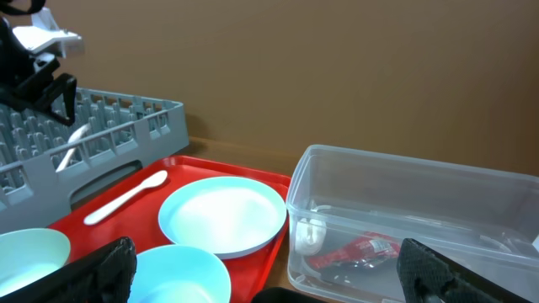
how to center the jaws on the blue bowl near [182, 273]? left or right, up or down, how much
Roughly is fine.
4 inches left and 7 inches down

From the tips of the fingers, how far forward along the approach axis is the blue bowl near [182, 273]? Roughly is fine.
5 inches

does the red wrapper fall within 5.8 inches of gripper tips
no

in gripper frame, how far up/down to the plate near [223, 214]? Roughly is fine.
8 inches down

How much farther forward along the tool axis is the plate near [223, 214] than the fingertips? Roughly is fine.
11 inches

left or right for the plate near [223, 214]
left

